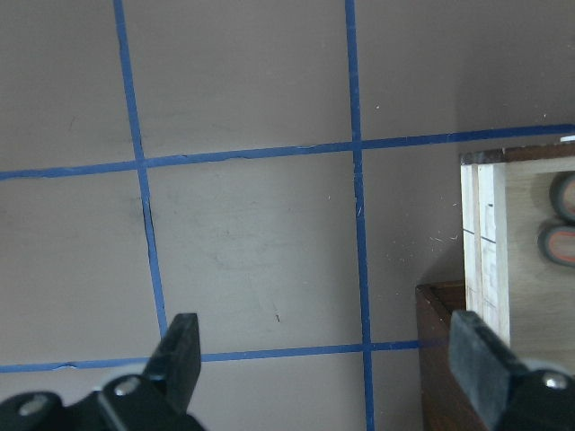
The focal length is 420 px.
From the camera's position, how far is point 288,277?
484 millimetres

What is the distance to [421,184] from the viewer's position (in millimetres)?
463

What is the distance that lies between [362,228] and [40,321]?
397mm

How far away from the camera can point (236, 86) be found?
44.9 centimetres

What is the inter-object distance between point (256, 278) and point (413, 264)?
18.0 cm

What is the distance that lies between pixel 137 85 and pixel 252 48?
13.1 cm

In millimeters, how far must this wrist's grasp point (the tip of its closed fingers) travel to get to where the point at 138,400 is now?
80

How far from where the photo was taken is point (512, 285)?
1.146ft

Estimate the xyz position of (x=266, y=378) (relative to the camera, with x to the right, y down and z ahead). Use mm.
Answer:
(-34, 198, 507)

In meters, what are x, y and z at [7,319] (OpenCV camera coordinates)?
(-0.343, 0.125, 0.500)

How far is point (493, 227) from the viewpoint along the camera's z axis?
0.296 m

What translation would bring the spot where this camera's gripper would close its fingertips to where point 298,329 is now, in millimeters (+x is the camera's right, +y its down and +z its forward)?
(-7, 96, 335)

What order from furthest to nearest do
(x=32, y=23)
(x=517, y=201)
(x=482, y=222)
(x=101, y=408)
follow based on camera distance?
(x=32, y=23), (x=517, y=201), (x=482, y=222), (x=101, y=408)

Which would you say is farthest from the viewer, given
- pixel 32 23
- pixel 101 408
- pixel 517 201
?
pixel 32 23

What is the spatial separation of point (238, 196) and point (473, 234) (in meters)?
0.249

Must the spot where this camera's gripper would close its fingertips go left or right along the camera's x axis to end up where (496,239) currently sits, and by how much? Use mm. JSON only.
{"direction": "right", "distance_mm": 130}

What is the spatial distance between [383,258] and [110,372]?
0.351 metres

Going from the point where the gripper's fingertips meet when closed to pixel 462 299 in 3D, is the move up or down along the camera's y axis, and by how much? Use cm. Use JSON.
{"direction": "down", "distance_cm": 5.1}

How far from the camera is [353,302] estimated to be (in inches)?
19.19

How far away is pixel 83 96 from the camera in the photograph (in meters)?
0.454

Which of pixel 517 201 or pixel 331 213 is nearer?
pixel 517 201

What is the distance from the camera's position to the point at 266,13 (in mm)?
435

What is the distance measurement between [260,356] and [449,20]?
0.427m

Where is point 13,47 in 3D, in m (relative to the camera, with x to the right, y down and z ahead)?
(-0.300, -0.179, 0.446)

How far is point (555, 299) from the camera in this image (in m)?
0.349

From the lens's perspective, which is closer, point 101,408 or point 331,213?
point 101,408

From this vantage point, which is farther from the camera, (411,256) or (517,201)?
(411,256)
